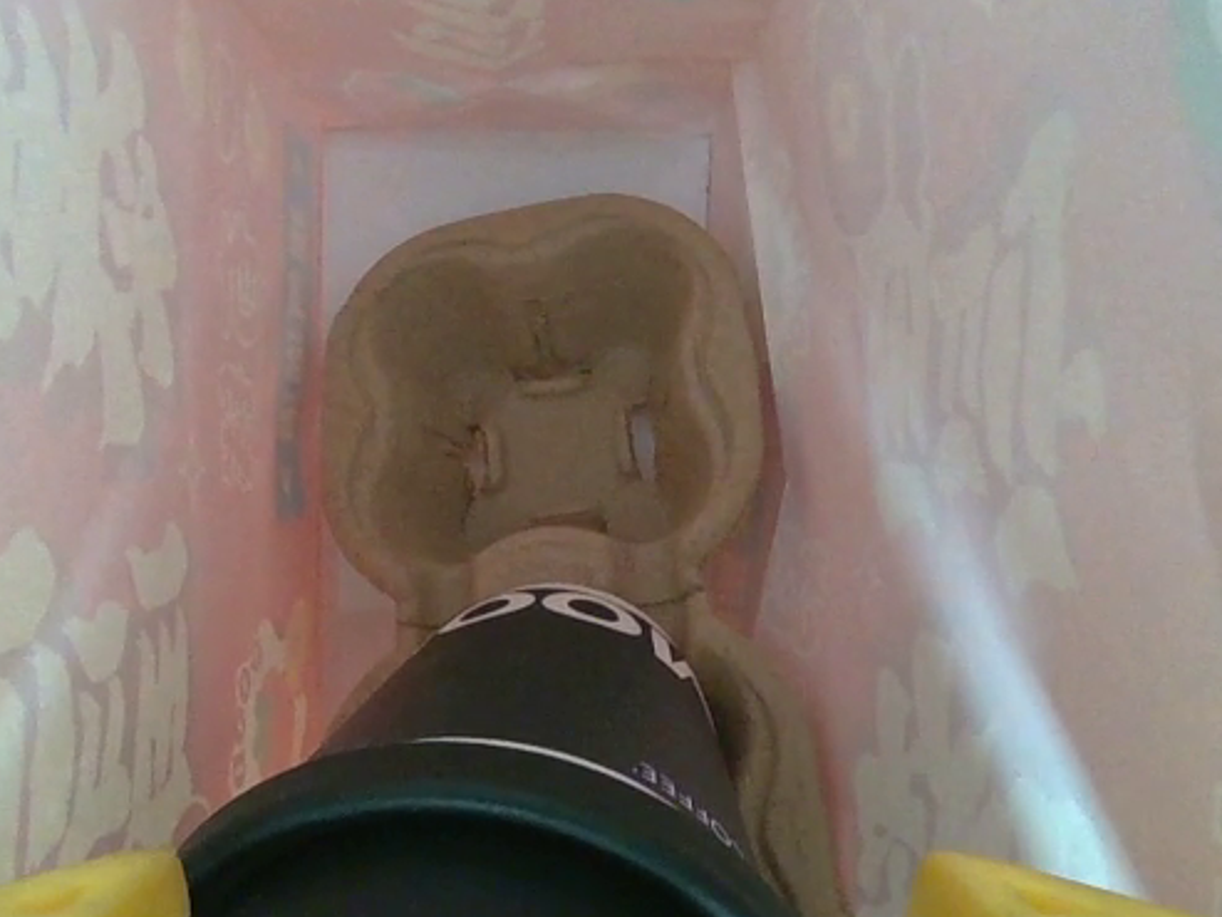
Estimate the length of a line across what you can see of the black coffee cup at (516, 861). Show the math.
Actual size: about 5.4 cm
Edges: (184, 861), (747, 861)
Apparent size = 747 - 184 = 563 px
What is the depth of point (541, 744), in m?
0.103
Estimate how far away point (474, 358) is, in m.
0.251
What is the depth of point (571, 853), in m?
0.090
